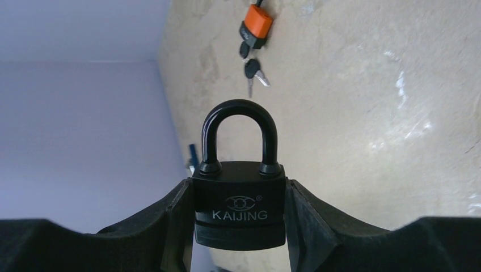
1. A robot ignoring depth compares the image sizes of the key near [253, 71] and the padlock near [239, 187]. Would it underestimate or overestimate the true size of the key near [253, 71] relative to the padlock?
underestimate
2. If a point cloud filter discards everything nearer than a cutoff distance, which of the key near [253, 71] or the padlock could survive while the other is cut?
the key
